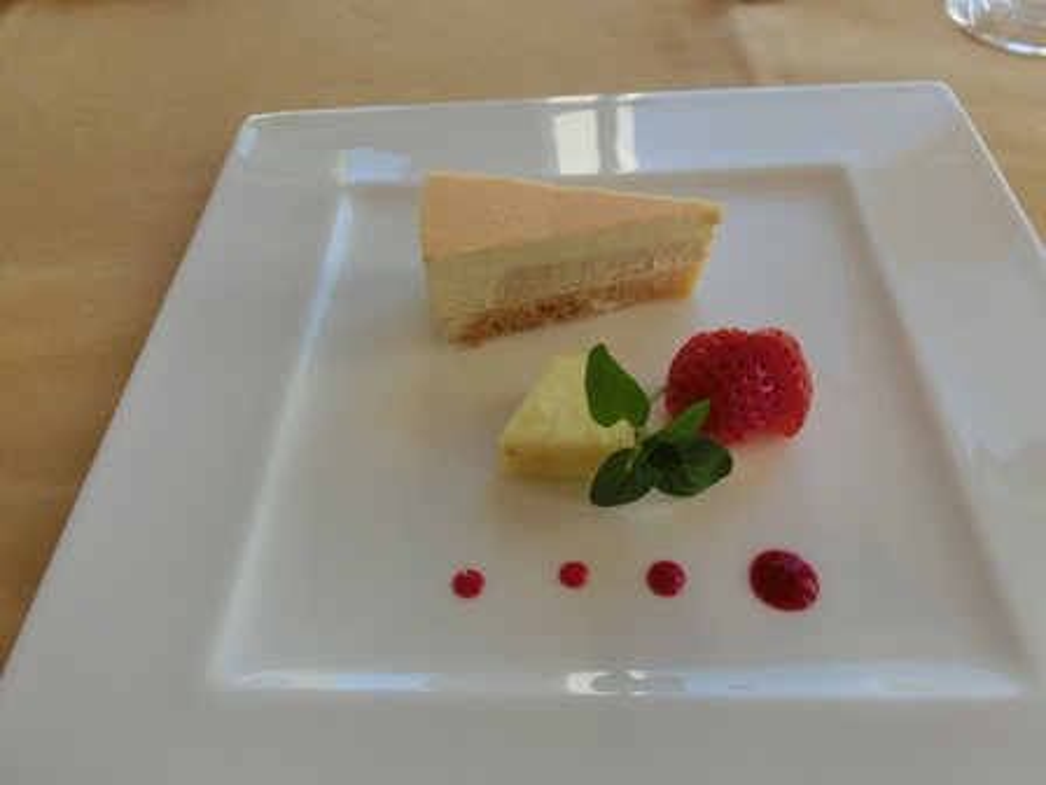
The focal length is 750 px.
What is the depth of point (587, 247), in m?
0.214
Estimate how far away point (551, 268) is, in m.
0.214
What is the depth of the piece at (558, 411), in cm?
20.9
